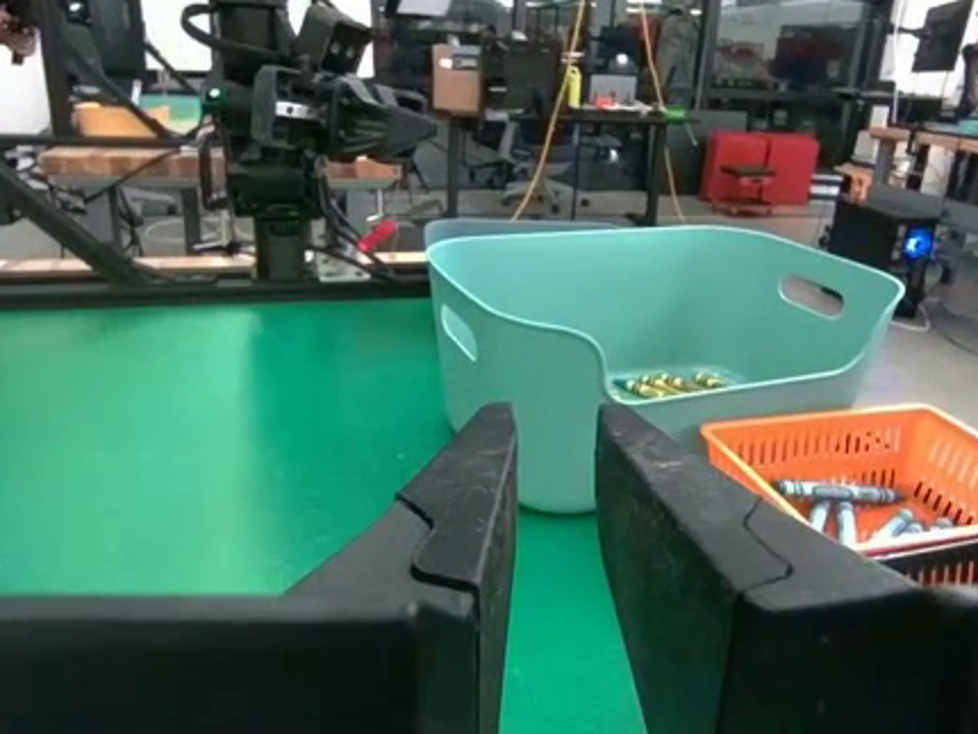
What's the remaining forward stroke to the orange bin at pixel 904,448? Around 27.8 cm.
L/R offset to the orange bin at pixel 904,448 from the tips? Right: 22.4 cm.
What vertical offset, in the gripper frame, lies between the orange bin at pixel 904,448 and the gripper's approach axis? Down: 16.4 cm.
